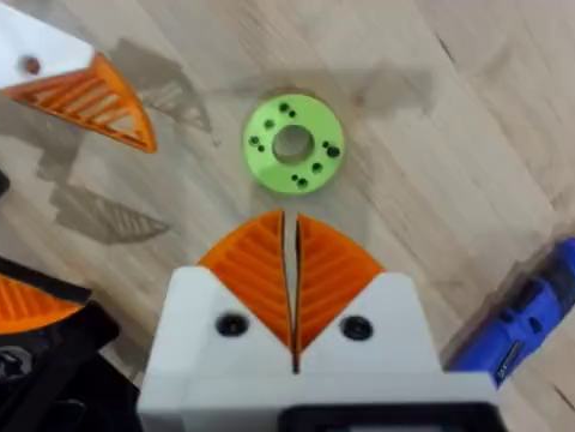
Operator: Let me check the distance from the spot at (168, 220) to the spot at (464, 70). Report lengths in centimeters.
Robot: 30.2 cm
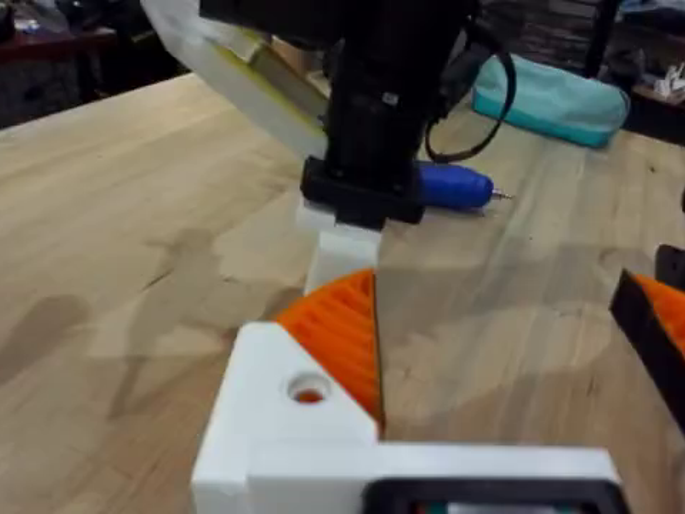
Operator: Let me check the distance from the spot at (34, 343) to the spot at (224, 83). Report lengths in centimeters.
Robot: 22.0 cm
